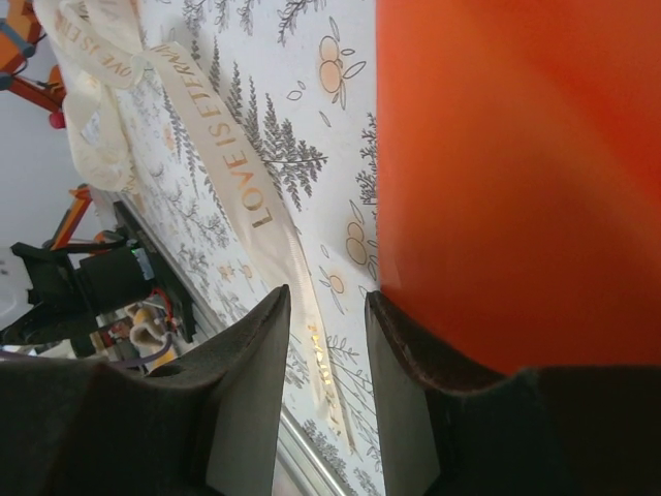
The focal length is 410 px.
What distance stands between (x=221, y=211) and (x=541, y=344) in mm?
185

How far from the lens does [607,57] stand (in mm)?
74

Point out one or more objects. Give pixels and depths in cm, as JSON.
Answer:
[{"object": "paper", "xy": [516, 155], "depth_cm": 9.4}, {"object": "cream ribbon", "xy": [233, 155], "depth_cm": 17.5}]

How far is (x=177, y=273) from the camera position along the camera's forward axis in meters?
0.38

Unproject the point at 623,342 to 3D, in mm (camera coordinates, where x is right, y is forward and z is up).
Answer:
(66, 91, -22)

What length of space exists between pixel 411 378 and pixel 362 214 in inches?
3.05

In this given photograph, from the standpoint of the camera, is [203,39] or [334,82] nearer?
[334,82]

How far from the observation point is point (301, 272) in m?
0.18

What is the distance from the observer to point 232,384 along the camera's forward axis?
6.6 cm

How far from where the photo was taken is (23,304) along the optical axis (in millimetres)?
341

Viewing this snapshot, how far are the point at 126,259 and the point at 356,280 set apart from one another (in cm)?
33.8

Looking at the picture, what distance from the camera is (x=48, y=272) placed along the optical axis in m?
0.37

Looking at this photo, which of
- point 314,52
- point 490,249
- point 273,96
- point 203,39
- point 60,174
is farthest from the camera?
point 60,174

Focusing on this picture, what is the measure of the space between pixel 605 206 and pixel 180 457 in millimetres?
90

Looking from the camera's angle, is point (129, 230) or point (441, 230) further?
point (129, 230)

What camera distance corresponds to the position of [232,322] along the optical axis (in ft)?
0.98

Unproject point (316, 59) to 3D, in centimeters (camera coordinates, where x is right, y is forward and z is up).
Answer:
(-0.5, 13.0, 6.0)

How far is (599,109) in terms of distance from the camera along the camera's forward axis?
0.08m
